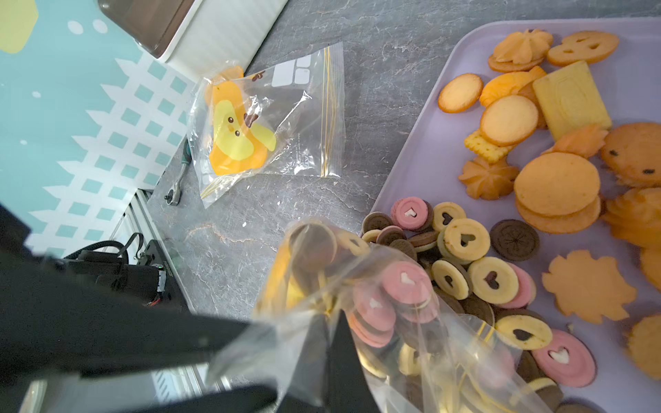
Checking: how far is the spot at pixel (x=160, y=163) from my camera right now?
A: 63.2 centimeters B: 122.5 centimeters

A

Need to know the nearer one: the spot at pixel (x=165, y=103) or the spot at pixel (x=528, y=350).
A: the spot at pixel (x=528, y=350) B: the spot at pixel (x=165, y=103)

A

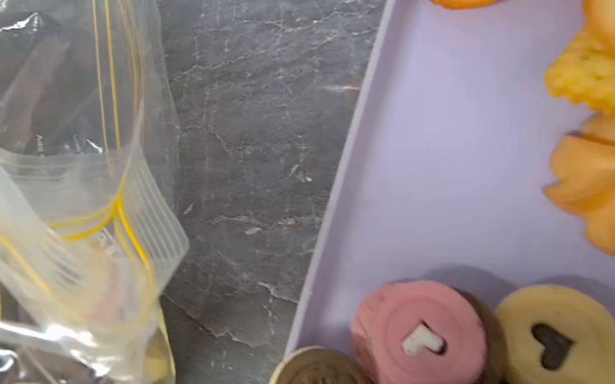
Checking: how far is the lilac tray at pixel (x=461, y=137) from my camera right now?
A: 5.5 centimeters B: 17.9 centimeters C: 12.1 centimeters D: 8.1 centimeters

B

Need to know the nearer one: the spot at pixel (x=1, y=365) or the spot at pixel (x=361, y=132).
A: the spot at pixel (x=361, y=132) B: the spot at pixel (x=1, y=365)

B

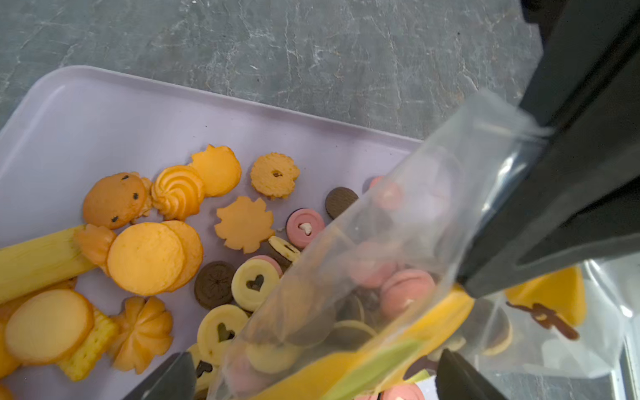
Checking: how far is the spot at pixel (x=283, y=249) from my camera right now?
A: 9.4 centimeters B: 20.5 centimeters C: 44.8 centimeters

B

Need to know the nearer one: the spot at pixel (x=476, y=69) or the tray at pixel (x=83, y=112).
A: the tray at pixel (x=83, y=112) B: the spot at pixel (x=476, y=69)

A

